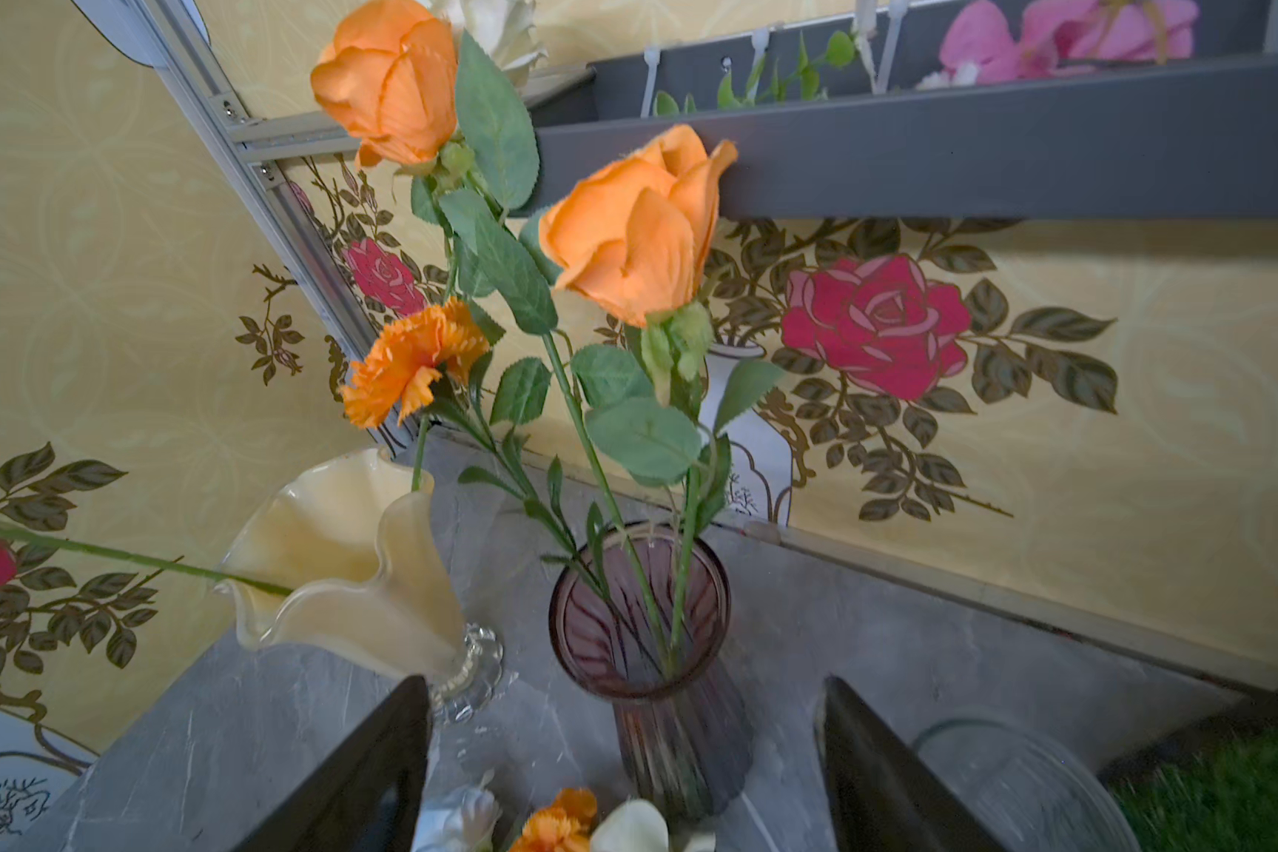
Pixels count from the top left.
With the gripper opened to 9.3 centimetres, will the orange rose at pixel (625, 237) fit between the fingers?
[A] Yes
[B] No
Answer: A
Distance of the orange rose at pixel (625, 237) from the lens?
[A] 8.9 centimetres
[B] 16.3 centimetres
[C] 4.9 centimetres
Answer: B
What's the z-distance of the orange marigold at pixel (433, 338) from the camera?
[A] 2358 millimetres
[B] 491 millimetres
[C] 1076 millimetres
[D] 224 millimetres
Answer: D
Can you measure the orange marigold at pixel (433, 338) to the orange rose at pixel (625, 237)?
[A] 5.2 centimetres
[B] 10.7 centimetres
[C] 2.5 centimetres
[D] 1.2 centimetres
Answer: B
